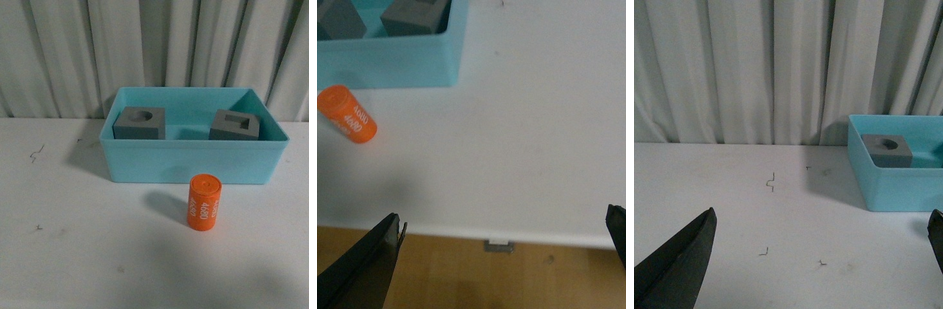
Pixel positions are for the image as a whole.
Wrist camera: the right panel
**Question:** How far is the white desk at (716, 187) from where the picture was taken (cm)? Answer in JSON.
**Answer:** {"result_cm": 53.9}

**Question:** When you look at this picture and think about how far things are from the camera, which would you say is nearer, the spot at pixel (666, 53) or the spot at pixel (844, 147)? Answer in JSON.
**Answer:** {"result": "spot at pixel (666, 53)"}

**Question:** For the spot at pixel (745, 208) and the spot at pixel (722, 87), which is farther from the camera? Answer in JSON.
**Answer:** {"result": "spot at pixel (722, 87)"}

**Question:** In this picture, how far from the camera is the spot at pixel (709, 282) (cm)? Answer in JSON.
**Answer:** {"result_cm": 35.5}

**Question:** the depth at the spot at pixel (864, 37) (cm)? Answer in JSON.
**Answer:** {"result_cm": 52.6}

